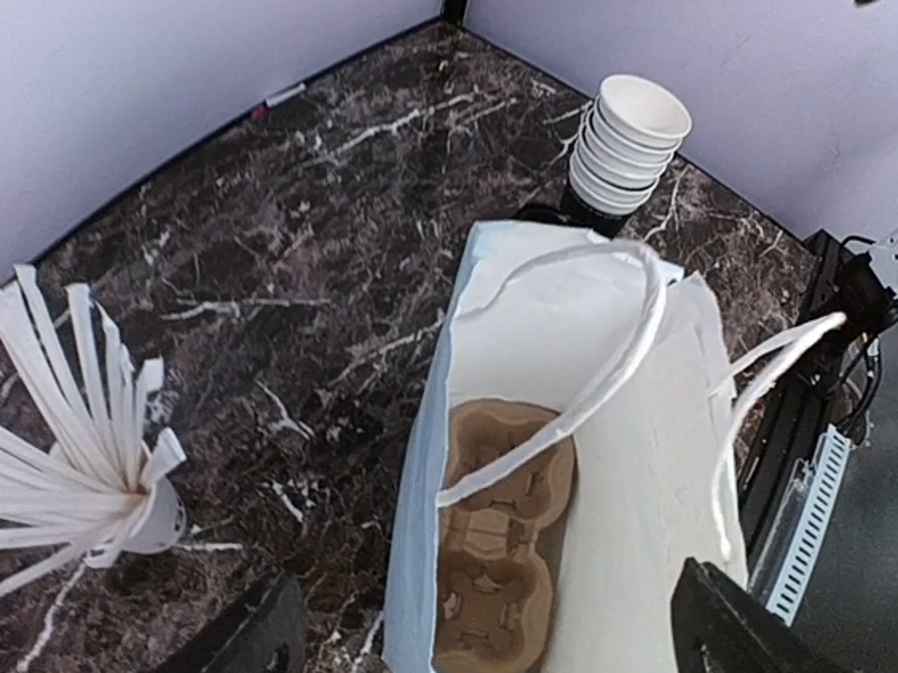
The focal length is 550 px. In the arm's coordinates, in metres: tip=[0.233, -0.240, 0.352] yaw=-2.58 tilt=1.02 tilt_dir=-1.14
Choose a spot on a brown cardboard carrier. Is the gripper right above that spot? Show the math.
Brown cardboard carrier: at (492, 565)
Where the gripper would land: (398, 627)
Error right in the picture ≈ 0.065 m
Error up in the picture ≈ 0.048 m
Picture right, in the arm's axes = (cos(yaw), sin(yaw)) = (cos(-2.58), sin(-2.58)) = (-0.846, -0.533)
Picture up, in the arm's axes = (-sin(yaw), cos(yaw)) = (0.533, -0.846)
Move = error right * picture right + error up * picture up = 0.065 * (-0.846, -0.533) + 0.048 * (0.533, -0.846) = (-0.029, -0.075) m
New position = tip + move = (0.233, -0.240) + (-0.029, -0.075) = (0.204, -0.315) m
Distance to move = sqrt((-0.029)^2 + (-0.075)^2) = 0.080 m
Lined up (within 0.02 m)? 0.080 >= 0.02, so no
